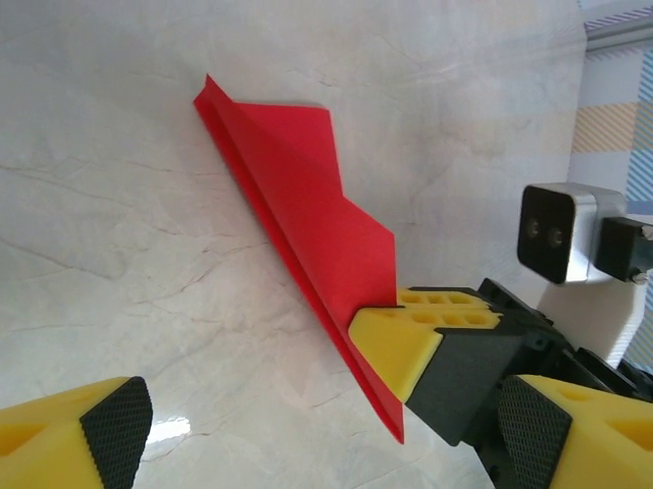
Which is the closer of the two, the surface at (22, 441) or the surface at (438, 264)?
the surface at (22, 441)
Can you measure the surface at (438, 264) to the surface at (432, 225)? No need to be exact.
35 millimeters
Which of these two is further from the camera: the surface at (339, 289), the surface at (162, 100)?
the surface at (339, 289)
